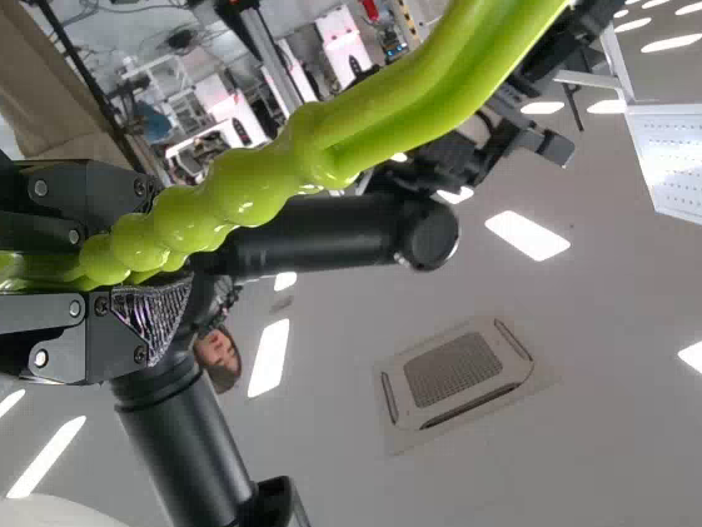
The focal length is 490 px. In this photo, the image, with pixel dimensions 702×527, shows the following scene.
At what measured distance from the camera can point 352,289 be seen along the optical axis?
4346 millimetres

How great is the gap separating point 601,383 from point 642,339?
0.342m

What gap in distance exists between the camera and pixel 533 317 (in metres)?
2.938

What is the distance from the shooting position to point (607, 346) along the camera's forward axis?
2.475 m

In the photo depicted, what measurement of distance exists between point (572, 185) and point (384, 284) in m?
1.793

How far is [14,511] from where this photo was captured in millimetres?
264

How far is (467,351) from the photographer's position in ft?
9.683

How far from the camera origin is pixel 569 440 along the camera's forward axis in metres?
2.106

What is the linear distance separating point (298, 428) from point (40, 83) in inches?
91.43

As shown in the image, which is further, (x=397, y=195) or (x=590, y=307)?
(x=590, y=307)

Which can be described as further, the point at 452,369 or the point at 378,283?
the point at 378,283

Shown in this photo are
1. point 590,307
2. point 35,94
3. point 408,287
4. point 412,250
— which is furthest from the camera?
point 408,287

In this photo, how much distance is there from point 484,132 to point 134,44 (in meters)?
3.984

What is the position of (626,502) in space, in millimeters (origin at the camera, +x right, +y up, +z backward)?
(1007, -876, -1762)

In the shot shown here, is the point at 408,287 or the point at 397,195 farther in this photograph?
the point at 408,287

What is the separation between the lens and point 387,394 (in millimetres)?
2937

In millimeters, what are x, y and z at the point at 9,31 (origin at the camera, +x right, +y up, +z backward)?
(-930, 631, -1339)

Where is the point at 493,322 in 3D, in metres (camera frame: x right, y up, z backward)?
(0.895, -0.370, -3.074)

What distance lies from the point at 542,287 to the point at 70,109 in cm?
274.8

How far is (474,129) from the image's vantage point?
19.90 inches

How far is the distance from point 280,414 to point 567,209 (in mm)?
2667

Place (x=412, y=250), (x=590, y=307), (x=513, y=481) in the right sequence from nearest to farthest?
1. (x=412, y=250)
2. (x=513, y=481)
3. (x=590, y=307)

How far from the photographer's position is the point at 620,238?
10.554 ft
